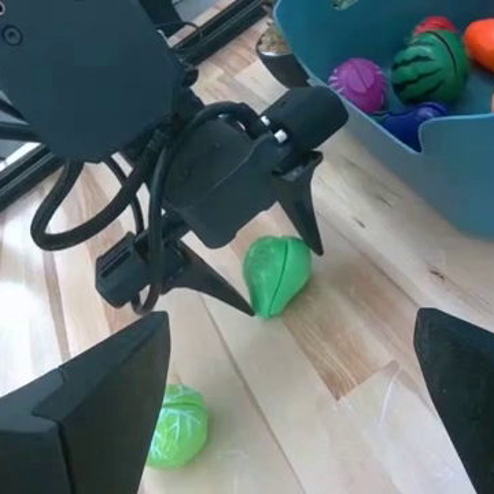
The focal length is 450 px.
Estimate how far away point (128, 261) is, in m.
0.25
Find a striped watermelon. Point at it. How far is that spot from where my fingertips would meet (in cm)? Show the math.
Where the fingertips would meet: at (295, 326), depth ≈ 10.9 cm
Striped watermelon: at (431, 66), depth ≈ 34.5 cm
Ahead = object depth - fingertip depth = 34.5 - 10.9 = 23.6 cm
Right of the fingertips ≈ 12.9 cm
Down from the fingertips ≈ -16.2 cm
Distance = sqrt(ahead^2 + right^2 + down^2) = sqrt(23.6^2 + 12.9^2 + (-16.2)^2) = 31.4 cm
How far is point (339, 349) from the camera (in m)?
0.29
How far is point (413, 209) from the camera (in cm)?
33.2
